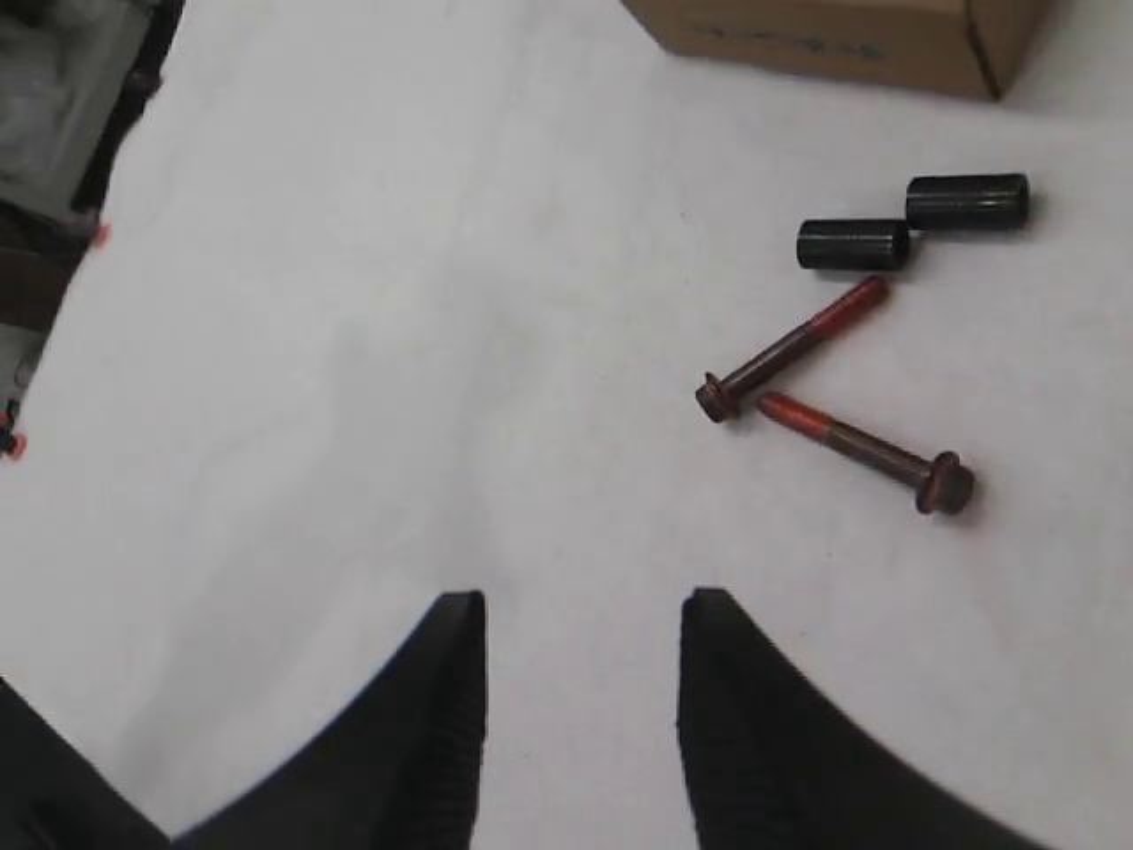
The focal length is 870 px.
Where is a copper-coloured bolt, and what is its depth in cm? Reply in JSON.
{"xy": [721, 397], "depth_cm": 31.1}
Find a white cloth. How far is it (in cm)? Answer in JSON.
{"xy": [427, 273], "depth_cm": 44.4}
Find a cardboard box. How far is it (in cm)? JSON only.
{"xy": [942, 45], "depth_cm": 27.8}
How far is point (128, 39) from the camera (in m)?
2.304
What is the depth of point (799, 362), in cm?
31.3
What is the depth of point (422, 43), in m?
0.507
